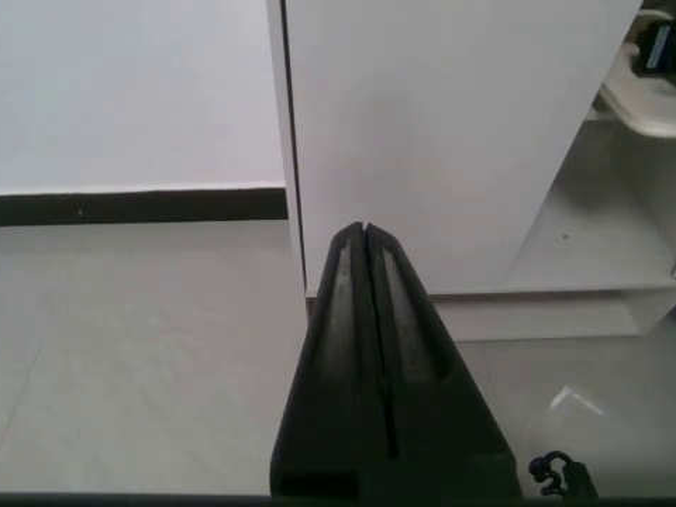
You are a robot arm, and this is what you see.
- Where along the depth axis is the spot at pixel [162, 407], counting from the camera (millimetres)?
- 530 mm.
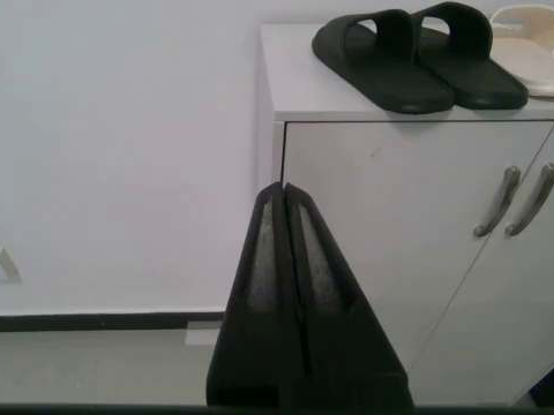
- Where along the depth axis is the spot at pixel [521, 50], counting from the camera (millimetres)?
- 369 mm.
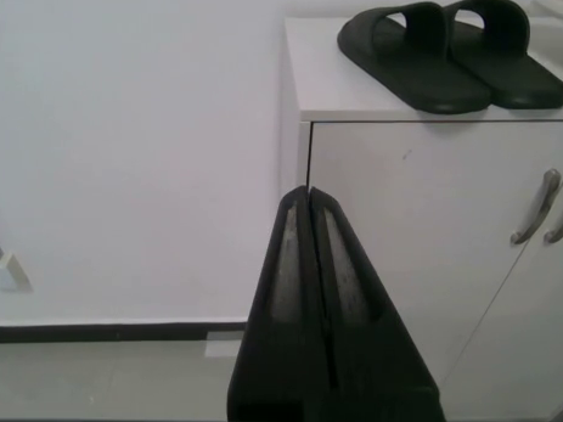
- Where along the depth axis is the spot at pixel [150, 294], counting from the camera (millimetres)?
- 756 mm.
